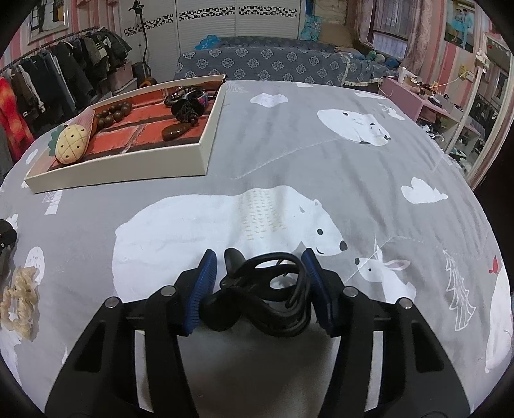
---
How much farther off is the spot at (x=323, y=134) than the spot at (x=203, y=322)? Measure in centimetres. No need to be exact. 12
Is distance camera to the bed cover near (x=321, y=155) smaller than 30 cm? Yes
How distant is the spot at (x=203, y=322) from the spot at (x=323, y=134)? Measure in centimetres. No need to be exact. 22
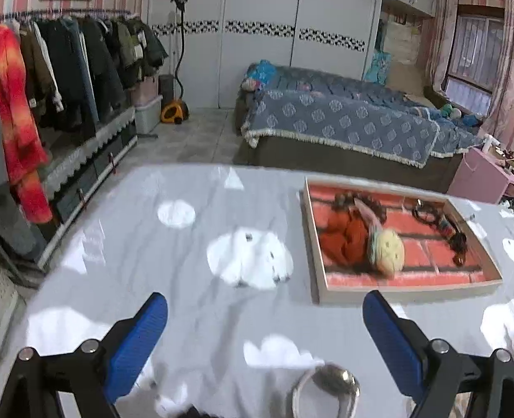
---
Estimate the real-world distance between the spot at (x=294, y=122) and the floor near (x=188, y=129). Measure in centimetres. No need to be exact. 166
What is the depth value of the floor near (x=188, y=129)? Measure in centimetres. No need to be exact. 274
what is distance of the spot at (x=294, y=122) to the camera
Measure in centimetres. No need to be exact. 146
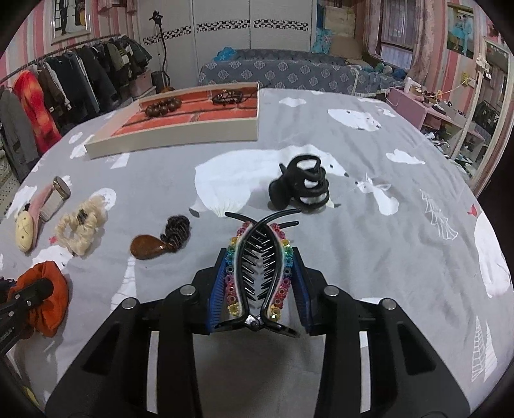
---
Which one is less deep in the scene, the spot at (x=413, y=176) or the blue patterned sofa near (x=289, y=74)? spot at (x=413, y=176)
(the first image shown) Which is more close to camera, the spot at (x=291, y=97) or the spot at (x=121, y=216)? spot at (x=121, y=216)
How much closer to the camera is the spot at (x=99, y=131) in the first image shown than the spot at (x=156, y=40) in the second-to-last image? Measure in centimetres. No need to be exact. 163
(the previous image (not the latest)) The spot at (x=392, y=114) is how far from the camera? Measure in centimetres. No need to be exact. 142
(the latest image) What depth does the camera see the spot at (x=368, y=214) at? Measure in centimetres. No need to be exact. 17
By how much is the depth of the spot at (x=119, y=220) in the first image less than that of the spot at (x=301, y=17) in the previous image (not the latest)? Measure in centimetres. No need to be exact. 244
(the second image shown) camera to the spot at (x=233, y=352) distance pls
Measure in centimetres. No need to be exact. 22
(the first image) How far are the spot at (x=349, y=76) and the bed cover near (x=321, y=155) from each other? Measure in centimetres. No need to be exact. 158
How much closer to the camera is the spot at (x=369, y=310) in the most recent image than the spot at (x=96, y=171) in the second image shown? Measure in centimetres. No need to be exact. 158
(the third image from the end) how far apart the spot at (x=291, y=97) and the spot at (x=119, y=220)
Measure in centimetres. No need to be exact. 30
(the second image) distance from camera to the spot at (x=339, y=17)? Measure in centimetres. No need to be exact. 254
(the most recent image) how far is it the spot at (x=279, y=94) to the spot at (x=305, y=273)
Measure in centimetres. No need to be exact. 46
